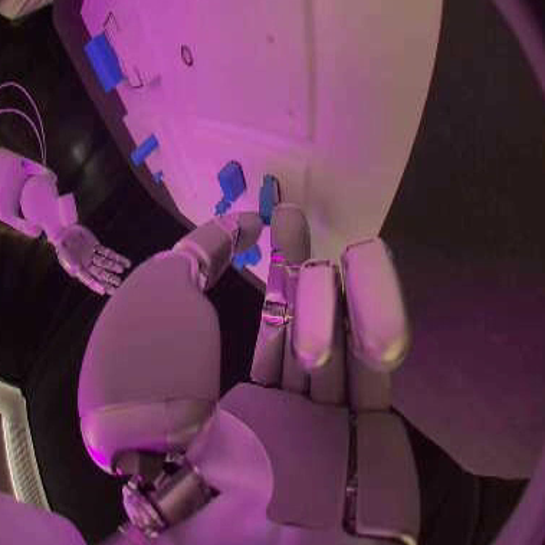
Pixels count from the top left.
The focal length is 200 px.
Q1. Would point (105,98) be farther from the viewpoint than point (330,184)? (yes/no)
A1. yes

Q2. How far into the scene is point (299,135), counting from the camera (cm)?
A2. 9.7 cm

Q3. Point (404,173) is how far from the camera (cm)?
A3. 8.0 cm

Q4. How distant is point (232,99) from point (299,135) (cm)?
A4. 4.8 cm

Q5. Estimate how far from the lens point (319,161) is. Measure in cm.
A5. 10.4 cm

